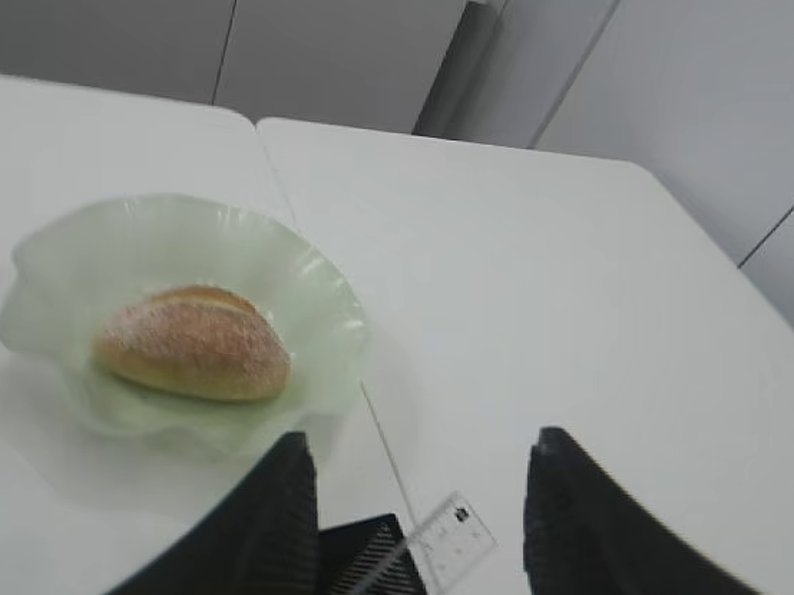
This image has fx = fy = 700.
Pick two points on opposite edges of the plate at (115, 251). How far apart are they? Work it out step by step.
True span ≈ 20.8 cm
Edge pixels: (13, 284), (362, 364)
Apparent span = √((362 − 13)² + (364 − 284)²) = 358 px
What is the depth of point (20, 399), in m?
0.406
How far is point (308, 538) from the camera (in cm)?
10.7
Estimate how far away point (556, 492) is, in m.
0.096
